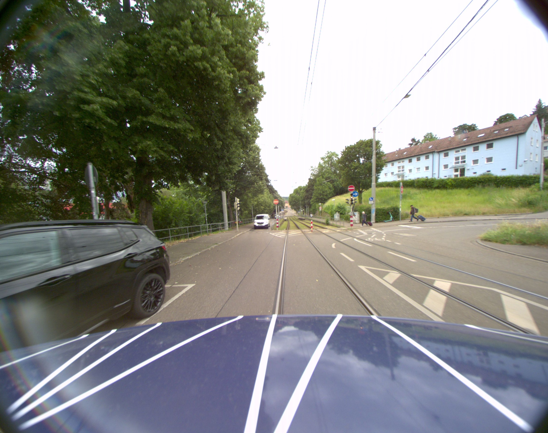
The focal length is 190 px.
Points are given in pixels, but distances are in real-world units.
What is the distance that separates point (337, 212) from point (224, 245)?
26.5m

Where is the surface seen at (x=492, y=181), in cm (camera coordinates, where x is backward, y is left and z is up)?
(-2923, -3303, 557)

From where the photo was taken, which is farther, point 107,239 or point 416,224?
point 416,224

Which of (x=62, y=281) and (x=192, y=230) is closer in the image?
(x=62, y=281)

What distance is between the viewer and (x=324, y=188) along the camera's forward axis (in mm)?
62401

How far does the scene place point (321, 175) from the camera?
2770 inches

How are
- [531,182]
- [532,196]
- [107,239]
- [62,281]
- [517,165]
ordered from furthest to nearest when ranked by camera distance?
[517,165], [531,182], [532,196], [107,239], [62,281]

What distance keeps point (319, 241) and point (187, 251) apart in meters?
7.51

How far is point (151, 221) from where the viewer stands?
987 centimetres

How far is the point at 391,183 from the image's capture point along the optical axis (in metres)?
47.9

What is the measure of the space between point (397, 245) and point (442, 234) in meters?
5.67

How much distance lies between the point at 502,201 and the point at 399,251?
23145mm

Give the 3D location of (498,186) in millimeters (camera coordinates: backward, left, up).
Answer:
(-28809, -33423, 4758)

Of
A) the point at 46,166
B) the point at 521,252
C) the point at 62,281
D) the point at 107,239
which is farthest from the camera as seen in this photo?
the point at 46,166

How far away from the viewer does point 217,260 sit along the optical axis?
7.76 meters

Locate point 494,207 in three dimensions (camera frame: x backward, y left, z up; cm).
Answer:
(-1985, -2264, 114)

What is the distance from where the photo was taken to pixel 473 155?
40066 millimetres

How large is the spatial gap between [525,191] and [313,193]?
2020 inches

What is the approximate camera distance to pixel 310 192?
71451 mm

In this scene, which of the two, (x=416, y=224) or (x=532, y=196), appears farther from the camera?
(x=532, y=196)

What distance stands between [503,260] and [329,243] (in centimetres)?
645

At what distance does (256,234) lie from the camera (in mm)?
18628

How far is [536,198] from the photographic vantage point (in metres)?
19.4
